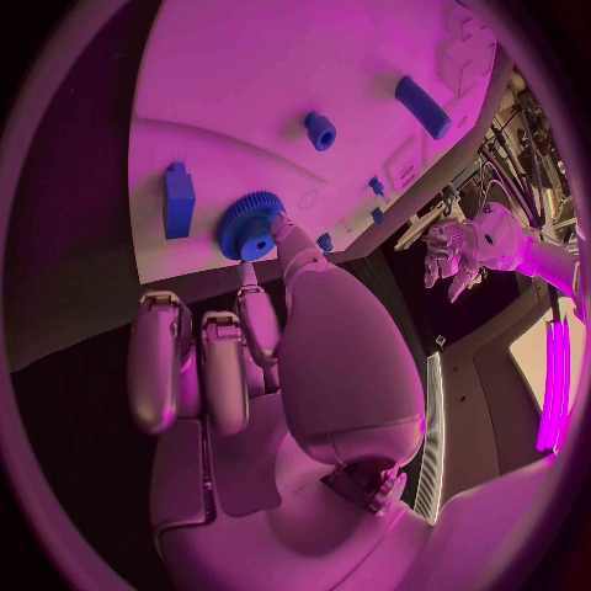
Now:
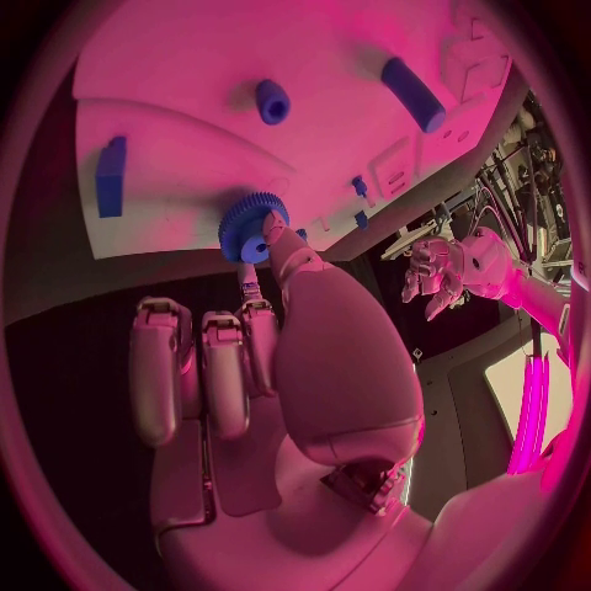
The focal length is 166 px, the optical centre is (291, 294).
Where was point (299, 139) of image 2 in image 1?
[331, 156]
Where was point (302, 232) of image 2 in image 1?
[326, 235]
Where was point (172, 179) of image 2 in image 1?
[222, 200]
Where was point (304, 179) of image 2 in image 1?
[331, 188]
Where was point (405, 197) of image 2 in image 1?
[415, 187]
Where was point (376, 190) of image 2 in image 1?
[390, 186]
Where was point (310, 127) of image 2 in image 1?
[340, 144]
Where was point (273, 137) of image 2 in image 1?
[312, 157]
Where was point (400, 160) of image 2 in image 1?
[410, 156]
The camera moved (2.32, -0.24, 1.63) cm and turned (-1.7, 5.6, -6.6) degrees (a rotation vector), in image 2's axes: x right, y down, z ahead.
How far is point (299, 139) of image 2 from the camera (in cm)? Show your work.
In image 1: (331, 156)
Lens distortion: too large to triangulate
Estimated depth ≈ 8.7 cm
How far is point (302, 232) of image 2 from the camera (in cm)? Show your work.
In image 1: (326, 235)
Lens distortion: too large to triangulate
Estimated depth ≈ 22.4 cm
